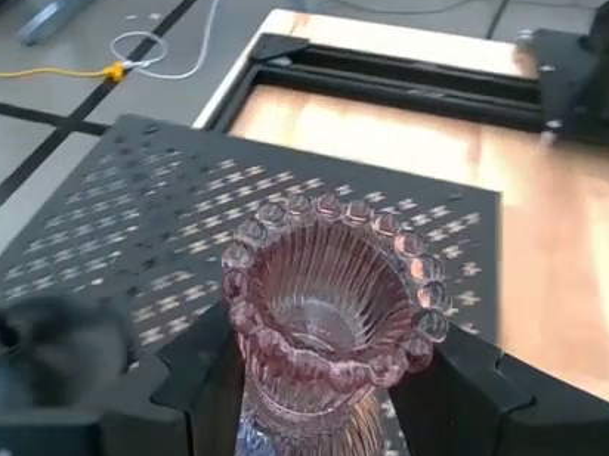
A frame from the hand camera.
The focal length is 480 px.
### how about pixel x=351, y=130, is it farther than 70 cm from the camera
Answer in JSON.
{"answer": false}

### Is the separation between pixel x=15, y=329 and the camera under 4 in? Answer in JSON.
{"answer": false}

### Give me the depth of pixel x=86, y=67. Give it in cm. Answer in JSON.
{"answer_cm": 208.8}

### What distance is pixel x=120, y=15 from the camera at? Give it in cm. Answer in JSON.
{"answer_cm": 241.1}

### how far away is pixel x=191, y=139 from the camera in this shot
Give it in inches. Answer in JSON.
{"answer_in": 10.5}

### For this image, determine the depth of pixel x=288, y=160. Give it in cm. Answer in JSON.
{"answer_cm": 26.0}

